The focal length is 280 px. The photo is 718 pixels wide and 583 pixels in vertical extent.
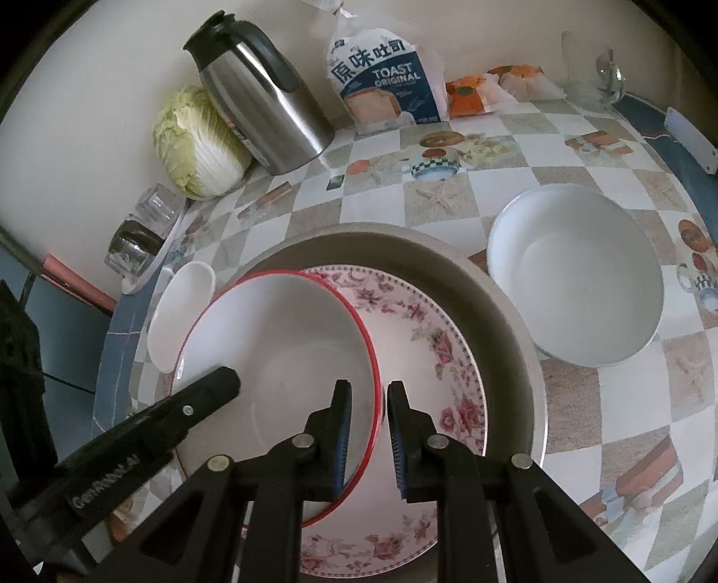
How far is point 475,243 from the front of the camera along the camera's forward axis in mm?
201

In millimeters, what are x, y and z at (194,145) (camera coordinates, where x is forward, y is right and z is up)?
(299, -258, 259)

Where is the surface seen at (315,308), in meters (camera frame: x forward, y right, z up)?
(0.137, -0.024, 0.004)

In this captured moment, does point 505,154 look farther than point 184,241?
No

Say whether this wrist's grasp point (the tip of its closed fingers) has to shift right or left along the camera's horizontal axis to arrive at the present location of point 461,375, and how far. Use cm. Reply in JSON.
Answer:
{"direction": "right", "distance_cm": 4.5}

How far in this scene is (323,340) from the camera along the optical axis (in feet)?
0.488

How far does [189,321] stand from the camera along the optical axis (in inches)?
10.76

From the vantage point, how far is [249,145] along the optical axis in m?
0.324

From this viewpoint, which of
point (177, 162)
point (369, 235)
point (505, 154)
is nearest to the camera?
point (369, 235)

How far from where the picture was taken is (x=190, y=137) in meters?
0.285

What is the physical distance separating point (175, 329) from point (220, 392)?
0.604ft

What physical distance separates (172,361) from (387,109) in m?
0.381

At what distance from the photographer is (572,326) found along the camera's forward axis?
0.432ft

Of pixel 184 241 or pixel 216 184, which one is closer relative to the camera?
pixel 216 184

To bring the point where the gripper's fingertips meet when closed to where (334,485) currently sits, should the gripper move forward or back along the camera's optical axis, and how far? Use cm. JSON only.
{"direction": "back", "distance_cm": 6.4}

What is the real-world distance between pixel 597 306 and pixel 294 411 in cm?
19.6

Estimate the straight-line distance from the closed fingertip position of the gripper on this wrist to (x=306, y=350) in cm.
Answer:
4.4

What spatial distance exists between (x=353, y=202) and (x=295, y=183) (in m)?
0.123

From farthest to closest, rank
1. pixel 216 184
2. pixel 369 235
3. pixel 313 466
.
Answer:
pixel 216 184
pixel 369 235
pixel 313 466

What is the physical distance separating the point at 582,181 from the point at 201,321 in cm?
32.8

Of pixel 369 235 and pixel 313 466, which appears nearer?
pixel 313 466

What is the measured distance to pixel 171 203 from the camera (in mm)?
472

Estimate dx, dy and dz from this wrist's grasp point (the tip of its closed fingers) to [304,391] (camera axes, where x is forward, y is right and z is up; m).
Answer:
(0.018, -0.034, -0.006)

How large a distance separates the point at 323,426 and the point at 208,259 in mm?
353

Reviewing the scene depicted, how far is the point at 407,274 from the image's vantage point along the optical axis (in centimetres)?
15.1

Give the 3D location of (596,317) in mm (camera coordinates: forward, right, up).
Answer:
(126, 144, -1)

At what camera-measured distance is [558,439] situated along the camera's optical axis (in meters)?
0.126
